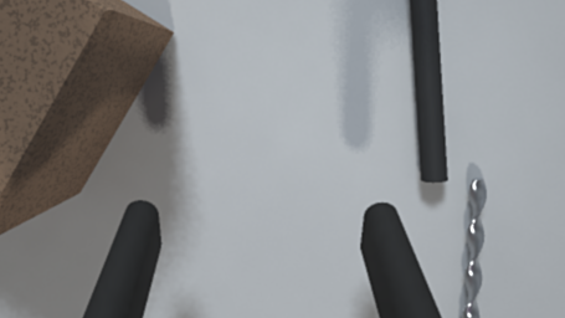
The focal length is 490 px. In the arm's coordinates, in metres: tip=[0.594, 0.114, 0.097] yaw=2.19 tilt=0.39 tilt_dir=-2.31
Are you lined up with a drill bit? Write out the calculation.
Drill bit: pixel (473, 263)
Going straight down, the gripper lands at: (267, 197)
Error right in the image ~ 0.053 m
Error up in the image ~ -0.014 m
Image right, in the arm's axes = (cos(yaw), sin(yaw)) = (cos(2.19), sin(2.19)) = (-0.580, 0.814)
Image up, in the arm's axes = (-sin(yaw), cos(yaw)) = (-0.814, -0.580)
Move = error right * image right + error up * image up = 0.053 * (-0.580, 0.814) + (-0.014) * (-0.814, -0.580) = (-0.019, 0.051) m
Goal = tip + move = (0.594, 0.114) + (-0.019, 0.051) = (0.575, 0.165) m
Distance to move = sqrt((-0.019)**2 + 0.051**2) = 0.054 m
Lined up (within 0.02 m)? 0.054 >= 0.02, so no
